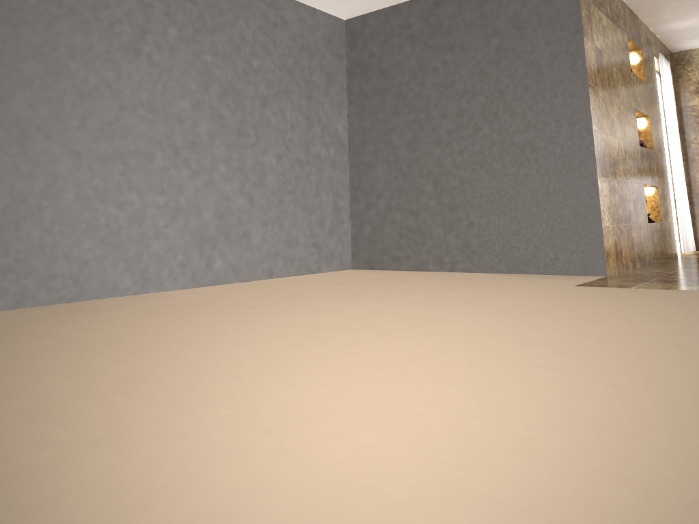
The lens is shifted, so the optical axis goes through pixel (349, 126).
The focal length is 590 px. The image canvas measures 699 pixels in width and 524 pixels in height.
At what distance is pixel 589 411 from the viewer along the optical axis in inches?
49.6

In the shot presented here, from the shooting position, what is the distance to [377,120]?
5.65m

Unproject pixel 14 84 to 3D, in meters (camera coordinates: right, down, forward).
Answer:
(-1.96, -0.24, 3.45)

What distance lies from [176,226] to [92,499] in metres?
3.38

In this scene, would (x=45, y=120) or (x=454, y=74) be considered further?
(x=454, y=74)

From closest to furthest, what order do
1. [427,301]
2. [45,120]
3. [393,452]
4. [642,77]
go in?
[393,452] → [427,301] → [45,120] → [642,77]

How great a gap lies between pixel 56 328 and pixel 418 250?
324 cm

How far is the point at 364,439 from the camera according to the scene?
3.71 ft

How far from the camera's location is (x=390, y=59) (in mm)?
5645

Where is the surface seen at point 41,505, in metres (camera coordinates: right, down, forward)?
(-0.47, 0.57, 0.89)

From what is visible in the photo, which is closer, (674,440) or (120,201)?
(674,440)

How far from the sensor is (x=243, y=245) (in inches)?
183

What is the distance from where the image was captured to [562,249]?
175 inches

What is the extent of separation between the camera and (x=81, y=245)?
11.9 ft

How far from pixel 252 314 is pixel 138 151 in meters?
1.69

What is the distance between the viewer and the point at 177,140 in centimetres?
428

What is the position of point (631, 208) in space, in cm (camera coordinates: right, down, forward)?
(239, 70, 500)

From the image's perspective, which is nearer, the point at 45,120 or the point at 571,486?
the point at 571,486

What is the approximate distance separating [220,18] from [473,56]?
2154mm

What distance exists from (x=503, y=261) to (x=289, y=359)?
322 centimetres

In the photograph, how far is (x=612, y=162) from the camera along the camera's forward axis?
4713 millimetres

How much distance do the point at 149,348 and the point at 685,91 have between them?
7.40 meters

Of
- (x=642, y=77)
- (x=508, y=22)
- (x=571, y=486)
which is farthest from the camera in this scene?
(x=642, y=77)
